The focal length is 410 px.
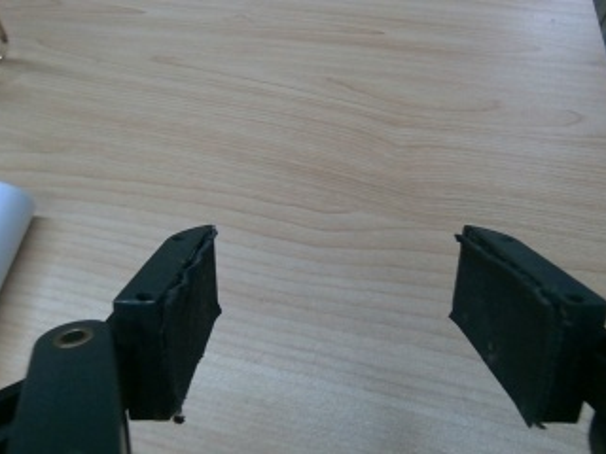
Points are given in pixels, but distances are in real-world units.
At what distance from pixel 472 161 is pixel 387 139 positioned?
0.141ft

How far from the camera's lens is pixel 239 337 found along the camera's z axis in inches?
6.08

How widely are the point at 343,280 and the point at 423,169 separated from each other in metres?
0.073

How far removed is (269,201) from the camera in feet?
0.628

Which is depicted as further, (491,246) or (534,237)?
(534,237)

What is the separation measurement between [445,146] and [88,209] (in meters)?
0.177

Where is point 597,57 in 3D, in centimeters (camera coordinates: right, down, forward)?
(17.7, -10.2, 24.7)

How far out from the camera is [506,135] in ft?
0.692

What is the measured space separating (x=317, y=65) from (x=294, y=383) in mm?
189

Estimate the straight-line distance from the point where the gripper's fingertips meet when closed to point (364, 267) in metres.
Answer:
0.060

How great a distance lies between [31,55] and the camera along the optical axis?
0.272 meters

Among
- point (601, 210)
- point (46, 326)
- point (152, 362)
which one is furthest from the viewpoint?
point (601, 210)

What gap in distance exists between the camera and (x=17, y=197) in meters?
0.177

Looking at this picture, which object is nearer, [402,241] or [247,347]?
[247,347]

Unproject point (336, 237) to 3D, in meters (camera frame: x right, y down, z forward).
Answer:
(0.014, 0.005, 0.179)

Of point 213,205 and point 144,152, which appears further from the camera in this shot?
point 144,152

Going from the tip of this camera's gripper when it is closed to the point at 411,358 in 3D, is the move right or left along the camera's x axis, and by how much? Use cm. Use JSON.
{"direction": "right", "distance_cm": 3.1}

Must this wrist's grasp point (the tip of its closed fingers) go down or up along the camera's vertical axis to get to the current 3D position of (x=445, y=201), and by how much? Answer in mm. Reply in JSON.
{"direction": "up", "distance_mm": 20}

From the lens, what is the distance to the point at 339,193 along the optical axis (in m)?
0.192

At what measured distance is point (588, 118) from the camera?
0.216 meters

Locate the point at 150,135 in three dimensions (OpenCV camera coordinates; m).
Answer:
(-0.082, -0.050, 0.221)

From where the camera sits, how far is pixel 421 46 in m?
0.260

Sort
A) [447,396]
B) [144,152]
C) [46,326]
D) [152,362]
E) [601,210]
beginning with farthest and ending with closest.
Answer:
[144,152] > [601,210] > [46,326] > [447,396] > [152,362]

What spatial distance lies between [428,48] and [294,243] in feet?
0.546

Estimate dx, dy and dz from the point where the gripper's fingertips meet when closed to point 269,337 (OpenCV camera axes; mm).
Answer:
(-20, 33, 42)

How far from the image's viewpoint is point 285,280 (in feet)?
0.549

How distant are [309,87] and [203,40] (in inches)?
3.52
